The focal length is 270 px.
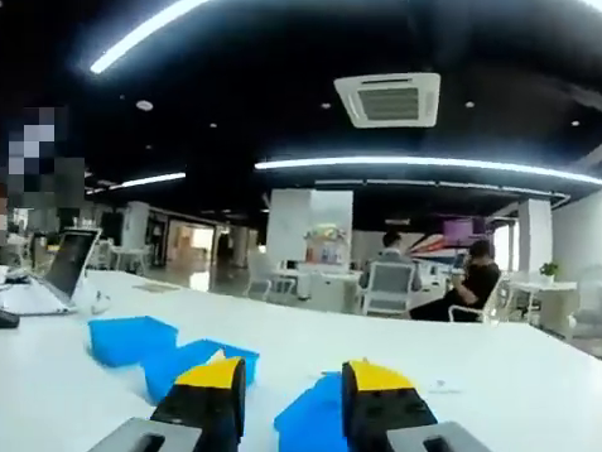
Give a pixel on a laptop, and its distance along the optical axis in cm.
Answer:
[72,263], 58.2 cm

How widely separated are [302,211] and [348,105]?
224.4cm

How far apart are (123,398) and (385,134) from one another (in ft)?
10.386

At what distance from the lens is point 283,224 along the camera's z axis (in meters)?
4.286

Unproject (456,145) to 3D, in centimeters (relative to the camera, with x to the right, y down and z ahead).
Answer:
(189.1, -99.3, 276.3)

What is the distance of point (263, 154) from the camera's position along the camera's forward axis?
3.724m

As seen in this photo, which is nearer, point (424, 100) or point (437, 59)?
point (437, 59)

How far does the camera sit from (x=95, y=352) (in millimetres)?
340

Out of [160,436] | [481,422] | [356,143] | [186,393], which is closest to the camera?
[160,436]

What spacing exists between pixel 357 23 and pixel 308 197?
10.056 ft

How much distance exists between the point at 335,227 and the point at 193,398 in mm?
4107

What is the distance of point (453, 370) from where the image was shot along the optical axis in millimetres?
434

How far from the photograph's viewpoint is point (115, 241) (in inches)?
162.97

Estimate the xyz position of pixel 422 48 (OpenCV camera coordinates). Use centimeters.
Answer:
(91.0, -133.1, 152.1)

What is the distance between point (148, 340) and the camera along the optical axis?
0.395 metres

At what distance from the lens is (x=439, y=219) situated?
4.319 metres

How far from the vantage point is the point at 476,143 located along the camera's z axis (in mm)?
2570

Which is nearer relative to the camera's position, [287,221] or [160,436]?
[160,436]

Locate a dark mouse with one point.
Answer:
(3, 318)
